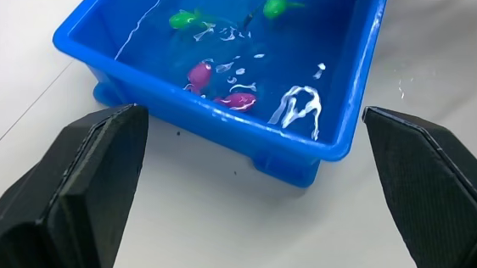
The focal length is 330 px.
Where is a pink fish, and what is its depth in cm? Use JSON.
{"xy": [200, 74], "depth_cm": 26.0}
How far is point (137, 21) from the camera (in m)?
0.275
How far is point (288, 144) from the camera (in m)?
0.180
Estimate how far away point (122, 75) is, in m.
0.195
